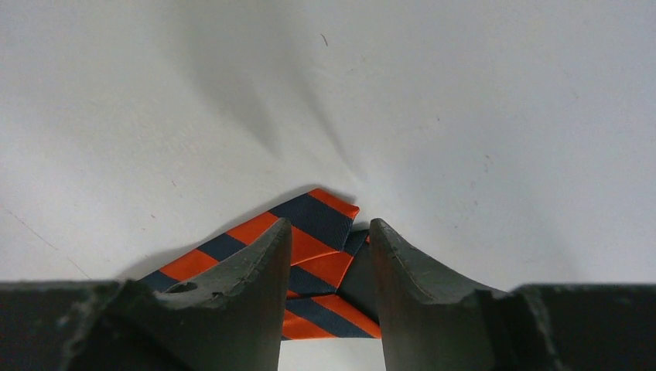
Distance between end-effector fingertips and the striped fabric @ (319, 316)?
0.076 metres.
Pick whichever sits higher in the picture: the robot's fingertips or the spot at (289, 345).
The robot's fingertips.
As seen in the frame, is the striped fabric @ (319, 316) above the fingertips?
No.
